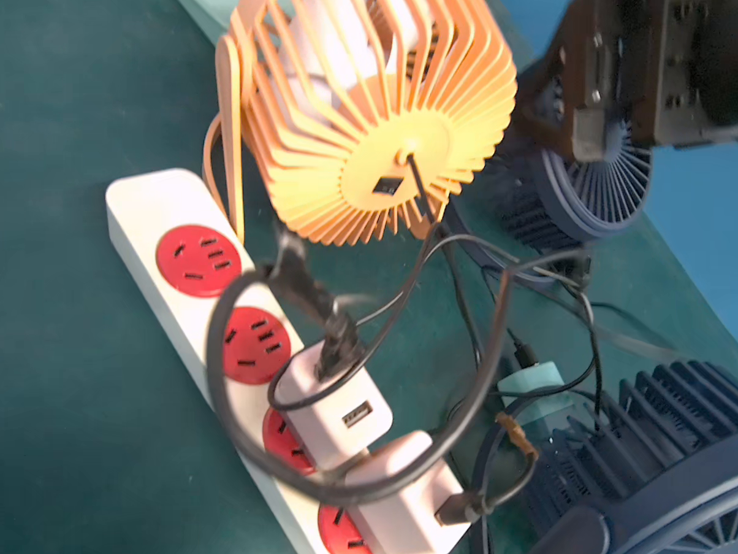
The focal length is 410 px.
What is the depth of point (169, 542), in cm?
16.9
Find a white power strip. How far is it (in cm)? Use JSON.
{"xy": [157, 202], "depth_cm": 18.3}
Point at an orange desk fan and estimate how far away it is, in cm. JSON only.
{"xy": [366, 69], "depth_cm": 15.4}
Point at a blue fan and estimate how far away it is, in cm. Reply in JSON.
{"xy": [680, 486], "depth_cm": 16.1}
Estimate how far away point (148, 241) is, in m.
0.176
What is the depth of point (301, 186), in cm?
17.9
